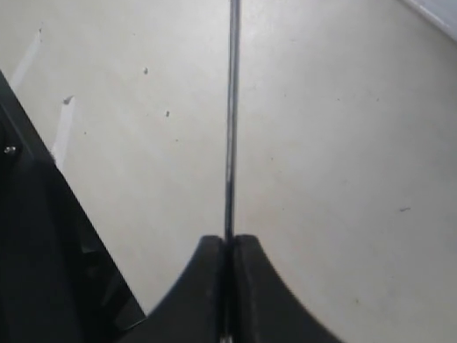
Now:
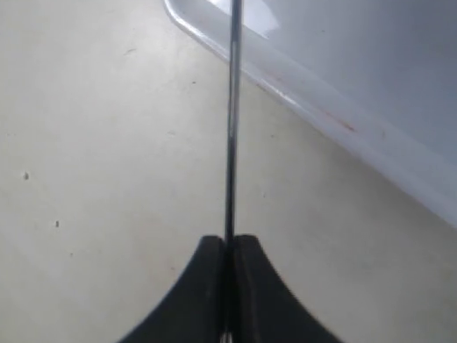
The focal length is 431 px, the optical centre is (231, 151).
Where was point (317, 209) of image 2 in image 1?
[432, 115]
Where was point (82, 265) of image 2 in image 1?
[184, 151]
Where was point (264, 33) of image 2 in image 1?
out of view
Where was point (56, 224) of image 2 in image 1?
[166, 114]
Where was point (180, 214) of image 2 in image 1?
[288, 113]
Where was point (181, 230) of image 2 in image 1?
[286, 127]
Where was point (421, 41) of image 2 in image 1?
out of view
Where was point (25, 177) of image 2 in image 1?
[145, 72]
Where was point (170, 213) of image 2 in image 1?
[278, 111]
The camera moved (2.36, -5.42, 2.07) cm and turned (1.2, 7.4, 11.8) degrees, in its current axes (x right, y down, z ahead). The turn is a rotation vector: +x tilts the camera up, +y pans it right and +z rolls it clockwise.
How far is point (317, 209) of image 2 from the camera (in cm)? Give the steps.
In image 1: (432, 115)
Lens distortion: small
Without the rotation = (432, 115) rotated by (-1.2, -7.4, -11.8) degrees = (358, 93)
Disparity in y = 93 − 209 = -116 px
Pixels from centre = 93 − 151 = -58 px
Depth = (focal length × move down − pixels from centre × move ahead) ÷ disparity = (431 × (-5.42) − (-58) × 2.07) ÷ (-116) = (-2336.02 − (-120.06)) ÷ (-116) = -2215.96 ÷ (-116) = 19.1 cm
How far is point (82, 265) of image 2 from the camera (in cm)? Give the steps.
In image 1: (184, 151)
Lens distortion: small
Without the rotation = (184, 151) rotated by (-1.2, -7.4, -11.8) degrees = (129, 176)
Disparity in y = 176 − 265 = -89 px
Pixels from centre = 176 − 151 = 25 px
Depth = (focal length × move down − pixels from centre × move ahead) ÷ disparity = (431 × (-5.42) − 25 × 2.07) ÷ (-89) = (-2336.02 − 51.75) ÷ (-89) = -2387.77 ÷ (-89) = 26.8 cm
